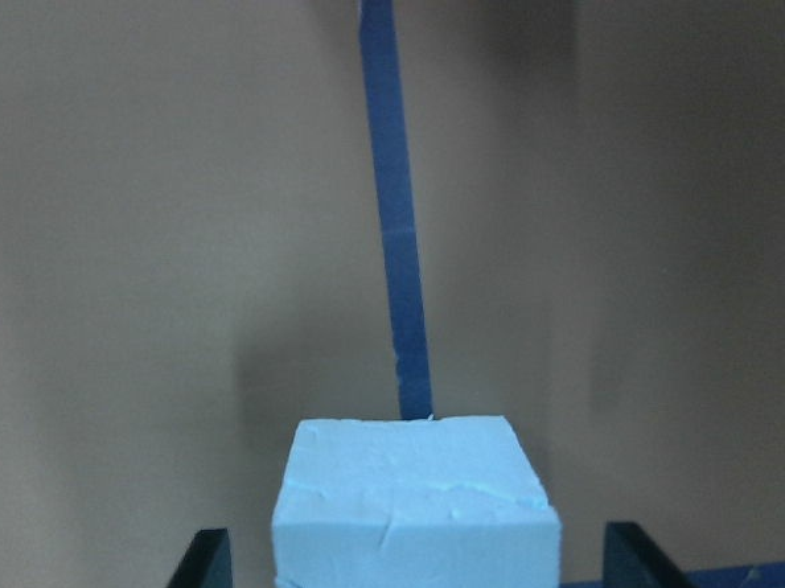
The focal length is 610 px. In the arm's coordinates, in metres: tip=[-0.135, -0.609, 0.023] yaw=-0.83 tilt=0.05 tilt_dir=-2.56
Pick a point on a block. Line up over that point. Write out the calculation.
Block: at (415, 529)
Going straight down, the gripper lands at: (413, 539)
Error right in the image: about -0.002 m
Error up in the image: about 0.019 m
Image right, in the arm's axes = (cos(yaw), sin(yaw)) = (cos(-0.83), sin(-0.83)) = (0.675, -0.738)
Image up, in the arm's axes = (-sin(yaw), cos(yaw)) = (0.738, 0.675)
Move = error right * image right + error up * image up = -0.002 * (0.675, -0.738) + 0.019 * (0.738, 0.675) = (0.013, 0.014) m
New position = tip + move = (-0.135, -0.609) + (0.013, 0.014) = (-0.122, -0.595) m
Distance to move = sqrt(0.013^2 + 0.014^2) = 0.019 m
Lined up already (within 0.02 m)? 0.019 < 0.02, so yes
